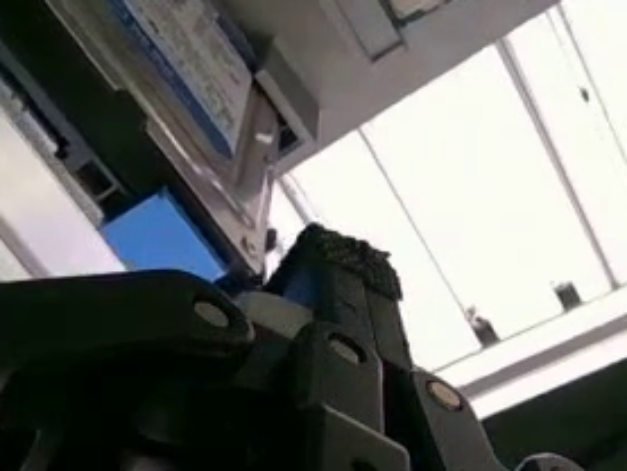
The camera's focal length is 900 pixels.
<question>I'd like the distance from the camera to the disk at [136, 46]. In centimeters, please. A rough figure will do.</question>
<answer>about 23 centimeters</answer>
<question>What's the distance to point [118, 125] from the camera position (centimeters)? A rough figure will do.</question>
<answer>about 21 centimeters</answer>
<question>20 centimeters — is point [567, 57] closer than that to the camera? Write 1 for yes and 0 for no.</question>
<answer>0</answer>
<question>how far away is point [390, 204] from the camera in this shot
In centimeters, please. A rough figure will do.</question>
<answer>about 39 centimeters</answer>
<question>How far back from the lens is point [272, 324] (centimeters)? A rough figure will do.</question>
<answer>about 13 centimeters</answer>
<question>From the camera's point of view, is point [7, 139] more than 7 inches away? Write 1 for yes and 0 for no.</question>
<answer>1</answer>
